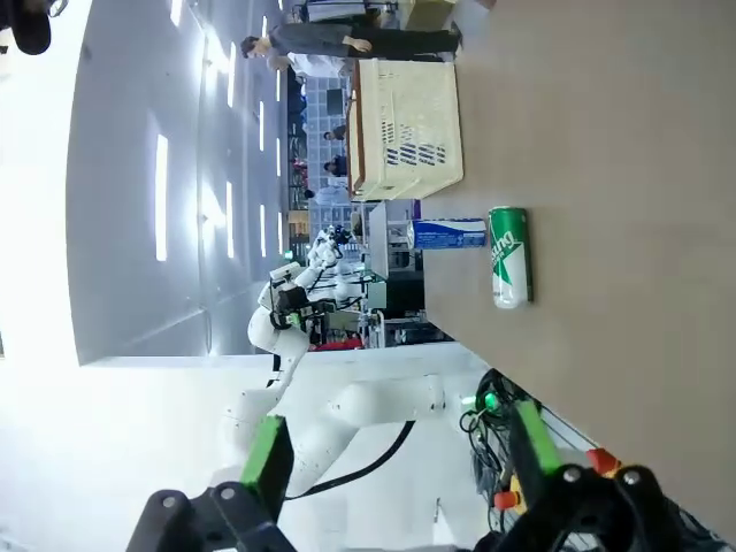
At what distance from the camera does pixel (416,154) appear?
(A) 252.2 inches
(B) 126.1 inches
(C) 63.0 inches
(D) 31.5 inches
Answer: (D) 31.5 inches
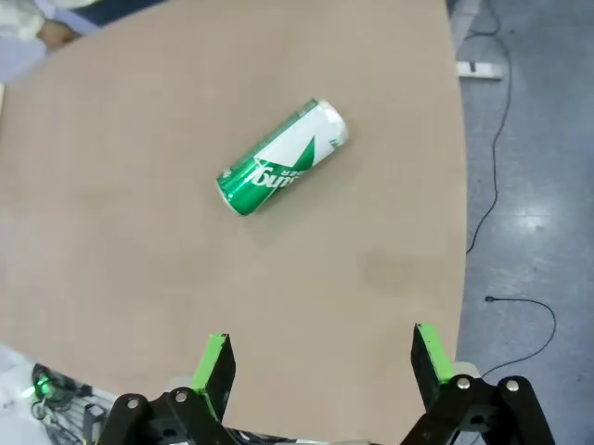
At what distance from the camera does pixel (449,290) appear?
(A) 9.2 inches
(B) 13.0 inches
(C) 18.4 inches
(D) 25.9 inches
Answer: (B) 13.0 inches
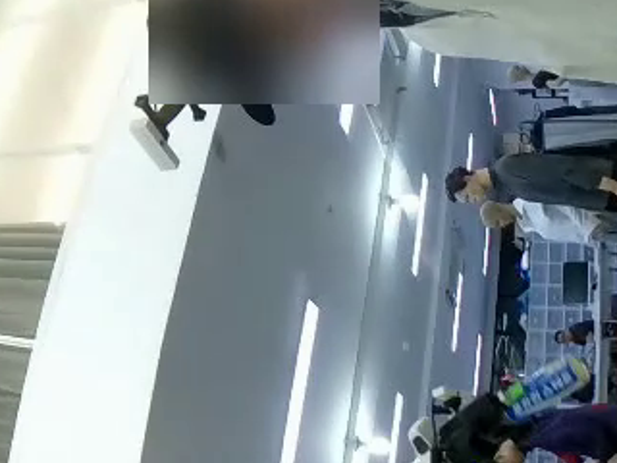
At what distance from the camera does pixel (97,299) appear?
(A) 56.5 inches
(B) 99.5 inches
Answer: (B) 99.5 inches
